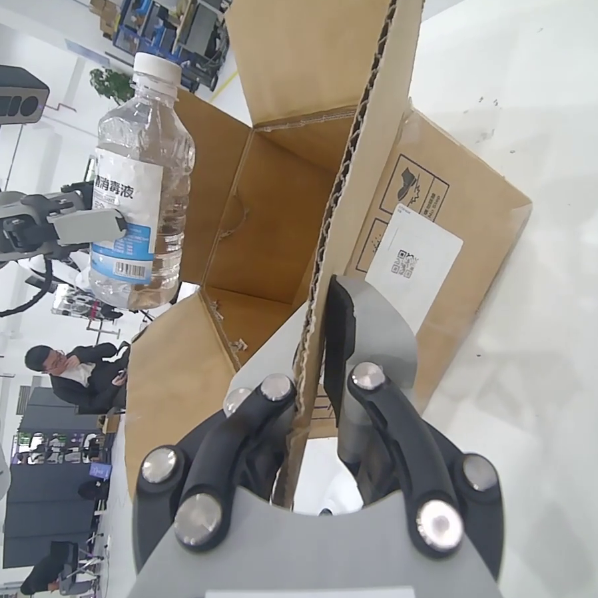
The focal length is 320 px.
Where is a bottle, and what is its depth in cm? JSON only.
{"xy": [144, 153], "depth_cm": 20.6}
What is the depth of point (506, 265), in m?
0.273
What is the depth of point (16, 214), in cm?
21.5
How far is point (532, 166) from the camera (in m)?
0.271
